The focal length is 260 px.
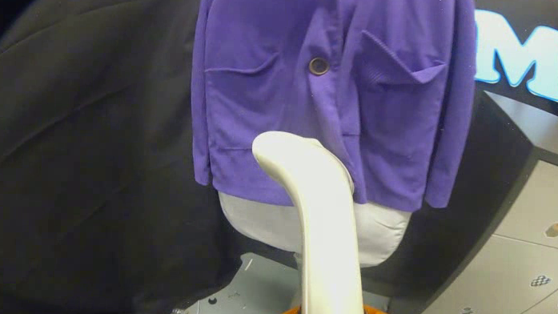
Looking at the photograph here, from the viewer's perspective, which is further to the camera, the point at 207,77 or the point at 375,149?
the point at 207,77

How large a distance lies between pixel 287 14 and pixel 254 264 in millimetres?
1323

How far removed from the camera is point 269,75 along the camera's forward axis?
1.019ft

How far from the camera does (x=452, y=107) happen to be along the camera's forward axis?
26.0 centimetres

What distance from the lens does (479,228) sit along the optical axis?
298 millimetres

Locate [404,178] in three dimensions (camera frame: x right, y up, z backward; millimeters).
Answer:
(155, -27, -299)

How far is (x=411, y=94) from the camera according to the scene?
25.0 centimetres

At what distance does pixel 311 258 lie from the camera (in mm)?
116

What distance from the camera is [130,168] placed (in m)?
0.77

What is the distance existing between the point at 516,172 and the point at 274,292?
47.40 inches

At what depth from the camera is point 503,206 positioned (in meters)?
0.25

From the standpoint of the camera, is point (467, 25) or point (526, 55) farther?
point (526, 55)

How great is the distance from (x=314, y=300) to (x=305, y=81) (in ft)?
0.81

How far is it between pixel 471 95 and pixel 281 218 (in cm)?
33.9

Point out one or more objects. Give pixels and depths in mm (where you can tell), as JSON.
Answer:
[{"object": "grey cabinet", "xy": [555, 243]}, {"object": "floor", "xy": [243, 299], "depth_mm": 1095}, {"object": "white mannequin torso", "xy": [383, 231], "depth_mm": 346}, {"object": "garment steamer", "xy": [327, 275], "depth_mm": 106}, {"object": "purple jacket", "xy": [331, 51], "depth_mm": 255}, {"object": "black cloth wall", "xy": [83, 139]}]

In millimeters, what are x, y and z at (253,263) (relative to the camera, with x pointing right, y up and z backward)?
(-157, -638, -1285)

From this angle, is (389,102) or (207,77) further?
(207,77)

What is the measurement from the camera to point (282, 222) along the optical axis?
40.6 centimetres
